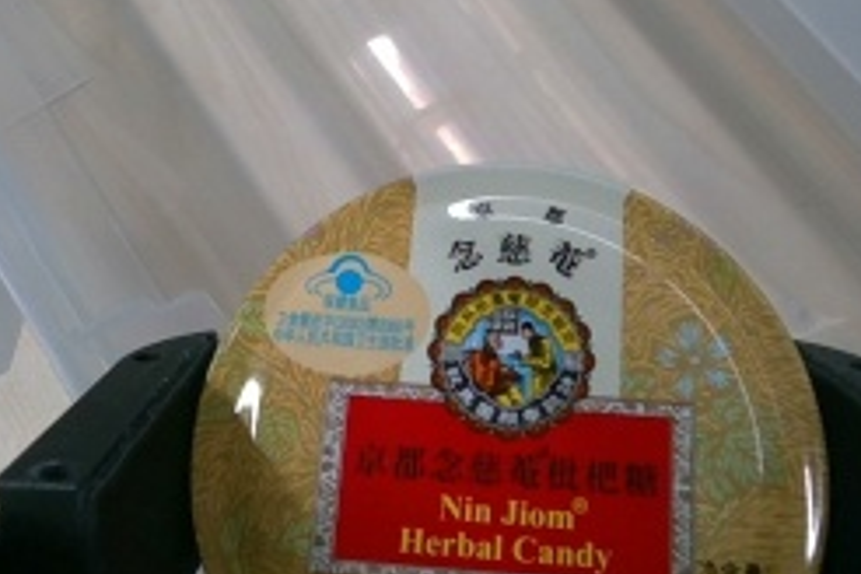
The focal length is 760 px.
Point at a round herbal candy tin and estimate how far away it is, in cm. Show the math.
Pixel: (512, 439)
Edge pixels: (197, 450), (820, 457)
Size in the image = sqrt((820 - 197)^2 + (457 - 450)^2) = 623 px
Real size: about 6.4 cm
Depth = focal length * real size / size in the image = 760 * 6.4 / 623 = 7.8 cm
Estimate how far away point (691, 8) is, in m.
0.247
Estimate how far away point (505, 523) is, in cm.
7.5
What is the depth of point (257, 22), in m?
0.245
